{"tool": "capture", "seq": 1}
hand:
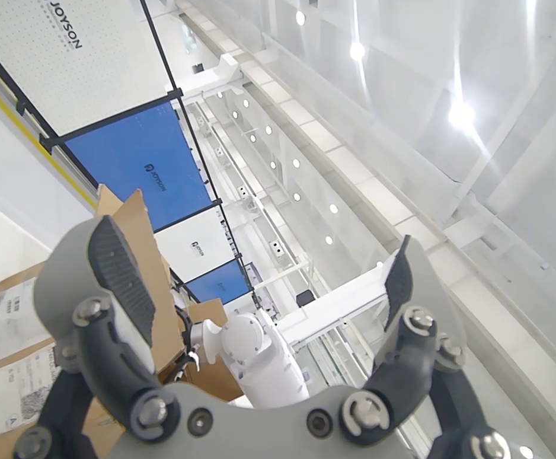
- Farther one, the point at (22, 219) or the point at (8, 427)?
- The point at (22, 219).
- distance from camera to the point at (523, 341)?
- 414 cm.
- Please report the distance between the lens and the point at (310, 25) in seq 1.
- 551 cm.
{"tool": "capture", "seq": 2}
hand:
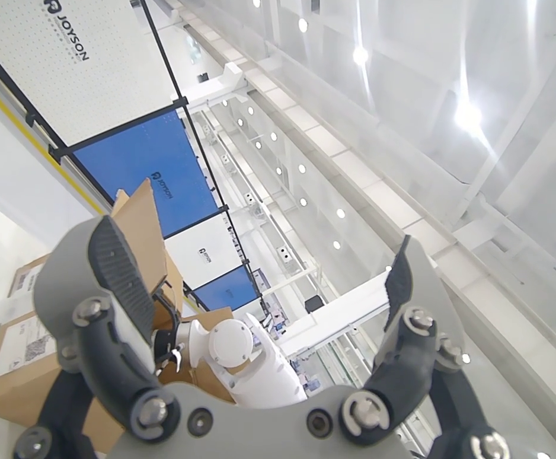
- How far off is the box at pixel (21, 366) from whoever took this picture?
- 30 cm.
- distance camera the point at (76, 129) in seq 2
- 213 cm.
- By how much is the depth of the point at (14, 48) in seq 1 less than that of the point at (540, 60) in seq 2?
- 142 cm.
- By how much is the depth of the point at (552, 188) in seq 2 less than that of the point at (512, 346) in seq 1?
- 67 cm.
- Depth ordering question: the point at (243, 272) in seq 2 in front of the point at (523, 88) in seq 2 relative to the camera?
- No.
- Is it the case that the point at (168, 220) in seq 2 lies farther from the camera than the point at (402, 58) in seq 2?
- No.
